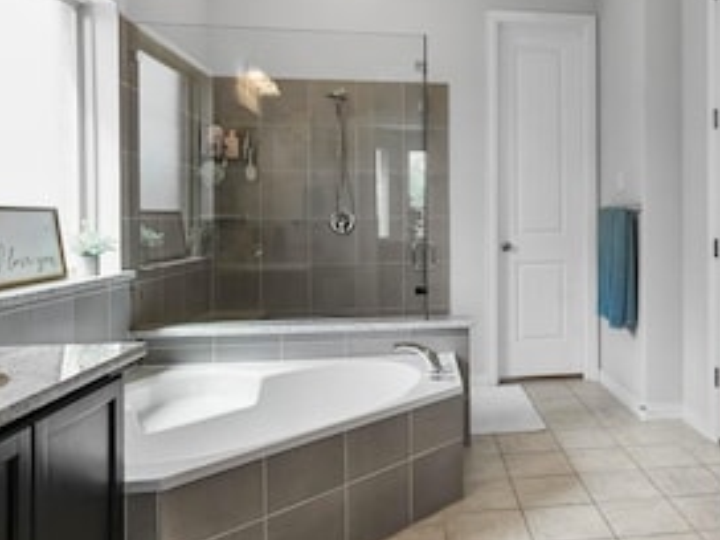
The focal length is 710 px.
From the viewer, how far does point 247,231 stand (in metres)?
4.02

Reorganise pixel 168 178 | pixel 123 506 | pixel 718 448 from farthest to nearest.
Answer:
1. pixel 168 178
2. pixel 718 448
3. pixel 123 506

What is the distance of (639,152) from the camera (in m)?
3.55

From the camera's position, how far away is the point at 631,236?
145 inches

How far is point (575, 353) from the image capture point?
175 inches

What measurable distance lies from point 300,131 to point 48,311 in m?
1.73

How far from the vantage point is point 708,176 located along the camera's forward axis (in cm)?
306

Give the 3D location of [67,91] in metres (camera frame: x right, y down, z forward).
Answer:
(-1.16, -0.76, 3.30)

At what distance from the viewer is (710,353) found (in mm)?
3089

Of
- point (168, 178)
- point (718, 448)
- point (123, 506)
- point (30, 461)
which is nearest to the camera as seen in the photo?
point (30, 461)

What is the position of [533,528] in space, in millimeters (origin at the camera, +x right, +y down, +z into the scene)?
(615, 889, 2441)

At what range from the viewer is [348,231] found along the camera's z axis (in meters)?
4.03

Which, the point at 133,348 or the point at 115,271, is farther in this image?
the point at 115,271

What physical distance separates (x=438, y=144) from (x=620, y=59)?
3.95 ft

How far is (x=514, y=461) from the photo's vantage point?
308 centimetres

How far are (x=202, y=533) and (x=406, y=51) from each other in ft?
9.46

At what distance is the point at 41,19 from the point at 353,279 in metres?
1.82

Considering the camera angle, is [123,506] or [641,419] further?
[641,419]

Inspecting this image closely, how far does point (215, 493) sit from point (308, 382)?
4.10 feet

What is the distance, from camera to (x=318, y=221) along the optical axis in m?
4.03

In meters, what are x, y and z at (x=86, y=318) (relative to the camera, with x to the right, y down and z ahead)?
(-0.97, 0.17, 3.00)

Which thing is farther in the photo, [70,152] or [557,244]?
[557,244]

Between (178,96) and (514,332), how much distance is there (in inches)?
92.3
